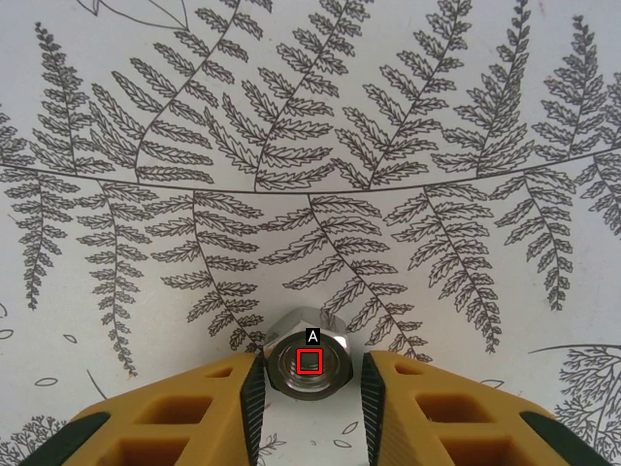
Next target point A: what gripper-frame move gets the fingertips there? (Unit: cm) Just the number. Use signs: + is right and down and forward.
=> -0.1, -0.4, -0.1
